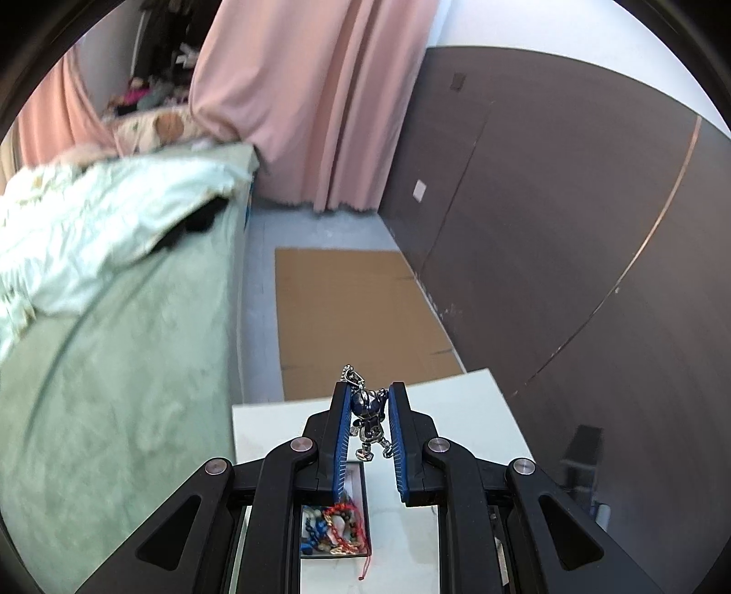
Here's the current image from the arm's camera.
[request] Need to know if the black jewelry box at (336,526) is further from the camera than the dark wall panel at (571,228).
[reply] no
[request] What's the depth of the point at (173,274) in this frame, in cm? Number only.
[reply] 48.4
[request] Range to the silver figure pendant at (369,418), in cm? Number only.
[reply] 12.3
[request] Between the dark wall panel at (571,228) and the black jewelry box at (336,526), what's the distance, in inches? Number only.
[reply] 33.3
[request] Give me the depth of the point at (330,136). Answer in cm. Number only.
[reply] 125.0
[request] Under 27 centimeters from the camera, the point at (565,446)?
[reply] no
